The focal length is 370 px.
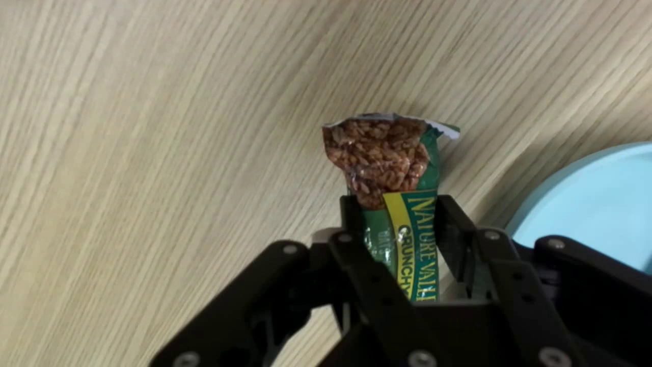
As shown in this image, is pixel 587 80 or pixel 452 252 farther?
pixel 587 80

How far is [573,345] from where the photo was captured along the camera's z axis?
2.83 inches

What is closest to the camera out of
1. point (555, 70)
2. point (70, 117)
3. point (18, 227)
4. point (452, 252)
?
point (452, 252)

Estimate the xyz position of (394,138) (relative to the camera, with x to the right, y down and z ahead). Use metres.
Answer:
(0.027, -0.017, 0.153)

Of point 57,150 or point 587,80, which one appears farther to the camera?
point 57,150

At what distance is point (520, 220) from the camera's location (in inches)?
7.60

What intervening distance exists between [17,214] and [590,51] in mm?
316

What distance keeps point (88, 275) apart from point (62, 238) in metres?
0.027

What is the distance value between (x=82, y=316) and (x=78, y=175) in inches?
3.84

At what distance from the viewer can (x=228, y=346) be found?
81 mm

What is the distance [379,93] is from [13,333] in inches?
11.10

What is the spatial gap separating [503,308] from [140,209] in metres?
0.194

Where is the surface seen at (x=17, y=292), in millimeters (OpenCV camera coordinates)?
(-197, 71, 235)

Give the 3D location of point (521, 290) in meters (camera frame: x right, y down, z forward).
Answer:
(0.046, 0.027, 0.090)

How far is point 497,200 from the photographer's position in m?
0.199

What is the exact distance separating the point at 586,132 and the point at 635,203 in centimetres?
4.8

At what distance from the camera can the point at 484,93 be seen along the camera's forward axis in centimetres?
18.1

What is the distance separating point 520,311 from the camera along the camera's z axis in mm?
83

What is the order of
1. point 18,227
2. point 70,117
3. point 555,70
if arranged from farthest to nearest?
point 18,227 → point 70,117 → point 555,70

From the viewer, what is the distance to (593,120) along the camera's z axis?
18.2 cm

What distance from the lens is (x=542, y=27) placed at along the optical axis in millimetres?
170

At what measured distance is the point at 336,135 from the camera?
157mm

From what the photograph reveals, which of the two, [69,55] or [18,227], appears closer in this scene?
[69,55]
